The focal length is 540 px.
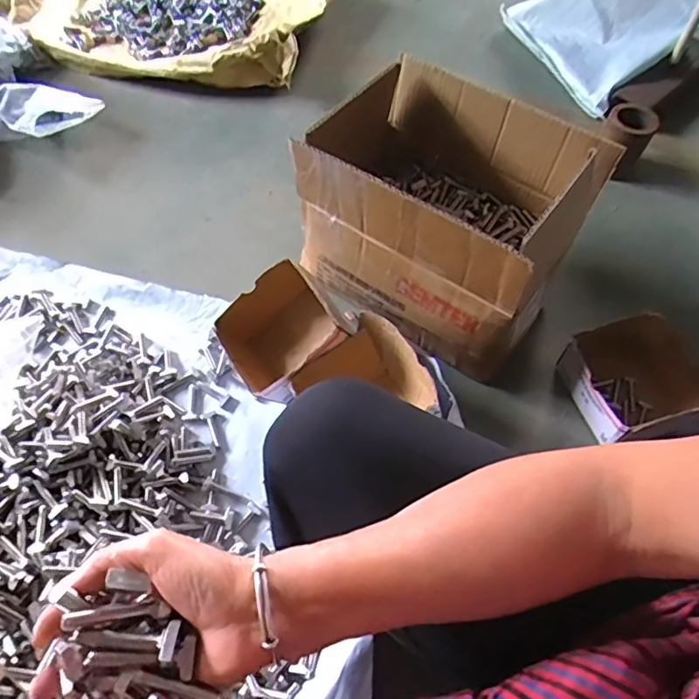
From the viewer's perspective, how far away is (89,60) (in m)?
1.11

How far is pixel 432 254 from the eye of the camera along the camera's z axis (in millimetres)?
651

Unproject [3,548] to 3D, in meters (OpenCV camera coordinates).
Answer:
(-0.387, 0.222, 0.604)

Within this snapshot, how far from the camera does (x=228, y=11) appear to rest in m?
1.21

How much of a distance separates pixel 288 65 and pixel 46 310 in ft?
2.12

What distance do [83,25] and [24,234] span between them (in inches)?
22.89

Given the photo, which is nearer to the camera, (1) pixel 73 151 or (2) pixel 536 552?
(2) pixel 536 552

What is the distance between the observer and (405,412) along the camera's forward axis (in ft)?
1.34

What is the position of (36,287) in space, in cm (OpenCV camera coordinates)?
(-50.3, -10.0, 86.9)

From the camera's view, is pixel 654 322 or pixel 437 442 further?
pixel 654 322

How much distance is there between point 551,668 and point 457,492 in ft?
0.36

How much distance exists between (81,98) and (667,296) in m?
1.16

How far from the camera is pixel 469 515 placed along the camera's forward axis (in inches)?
11.89

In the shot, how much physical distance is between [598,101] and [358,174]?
2.277 feet

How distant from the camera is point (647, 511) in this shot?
282mm

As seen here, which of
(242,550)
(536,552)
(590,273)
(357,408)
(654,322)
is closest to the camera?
(536,552)

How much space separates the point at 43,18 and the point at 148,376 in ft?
3.27

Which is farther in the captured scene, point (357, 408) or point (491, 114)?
point (491, 114)

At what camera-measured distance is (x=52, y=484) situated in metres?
0.66

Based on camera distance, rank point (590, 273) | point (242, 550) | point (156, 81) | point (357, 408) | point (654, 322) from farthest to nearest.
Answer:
point (156, 81) > point (590, 273) > point (654, 322) > point (242, 550) > point (357, 408)

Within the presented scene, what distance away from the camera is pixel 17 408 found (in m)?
0.71

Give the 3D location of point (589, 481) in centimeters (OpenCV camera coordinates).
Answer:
(13.5, 7.4, 30.4)

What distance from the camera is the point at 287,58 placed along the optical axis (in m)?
1.05
